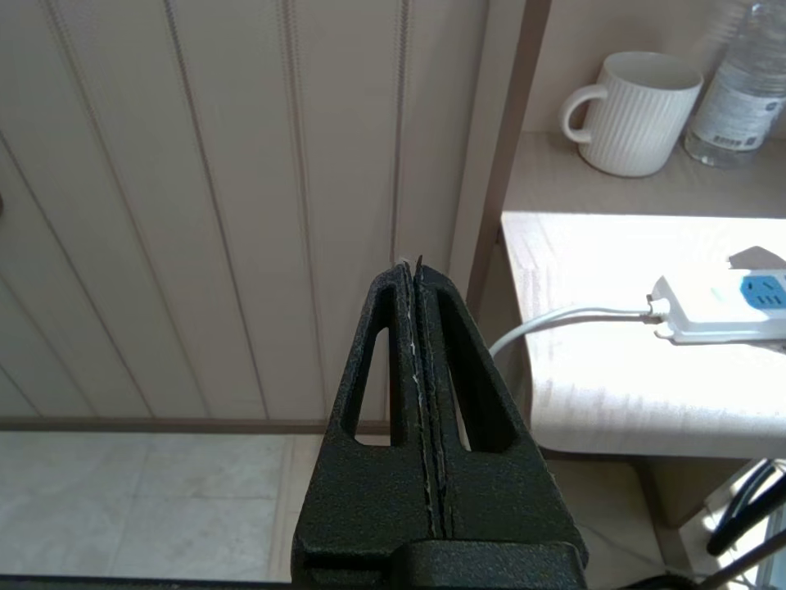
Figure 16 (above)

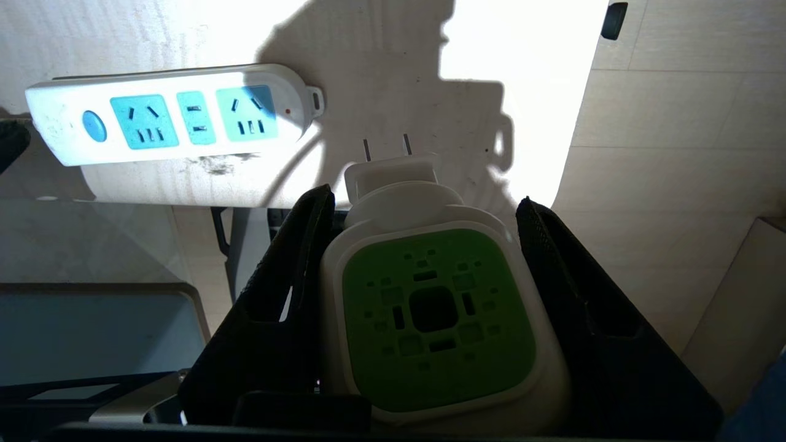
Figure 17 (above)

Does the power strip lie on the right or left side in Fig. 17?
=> left
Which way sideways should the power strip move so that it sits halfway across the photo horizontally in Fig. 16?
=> left
